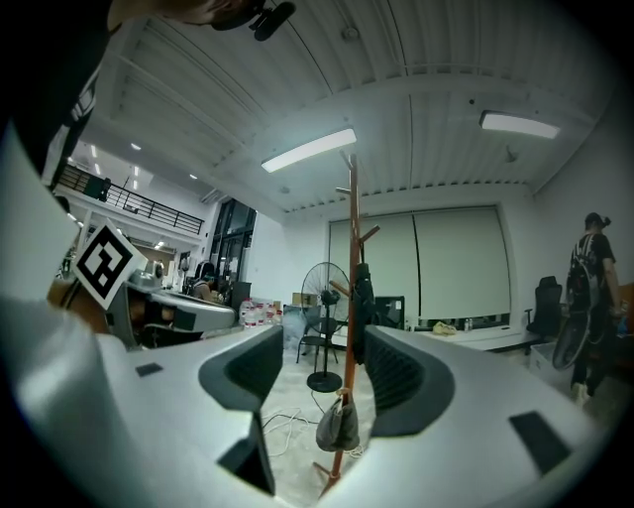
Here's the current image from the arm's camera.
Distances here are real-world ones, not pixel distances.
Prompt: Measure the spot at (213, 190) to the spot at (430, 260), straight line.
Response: It comes to 8.73 metres.

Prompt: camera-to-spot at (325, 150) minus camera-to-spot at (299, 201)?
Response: Roughly -1.77 metres.

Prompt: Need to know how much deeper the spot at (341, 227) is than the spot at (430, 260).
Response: About 0.96 metres.

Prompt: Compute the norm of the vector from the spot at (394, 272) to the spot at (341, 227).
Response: Just about 1.45 metres.

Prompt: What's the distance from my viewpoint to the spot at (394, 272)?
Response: It's roughly 2.59 metres from the lens.

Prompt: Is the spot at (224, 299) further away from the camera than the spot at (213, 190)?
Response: No

